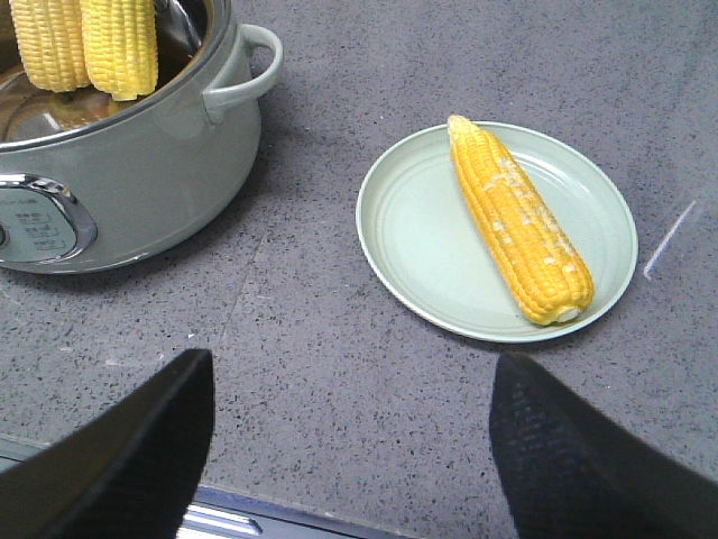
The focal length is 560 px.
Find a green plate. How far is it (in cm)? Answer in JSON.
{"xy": [422, 244], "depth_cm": 40.6}
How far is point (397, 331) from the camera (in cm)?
37.3
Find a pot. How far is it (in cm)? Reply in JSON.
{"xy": [108, 182], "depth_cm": 31.6}
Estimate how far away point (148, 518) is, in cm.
8.4
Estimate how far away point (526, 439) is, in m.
0.101
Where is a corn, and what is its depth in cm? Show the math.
Position in the image: (546, 275)
Endpoints: (481, 234), (542, 199)
Span in the image = sqrt((542 - 481)^2 + (234 - 199)^2) = 70 px
Real span ≈ 4.6 cm
Distance = focal length * real span / span in the image = 560 * 4.6 / 70 = 36.8 cm
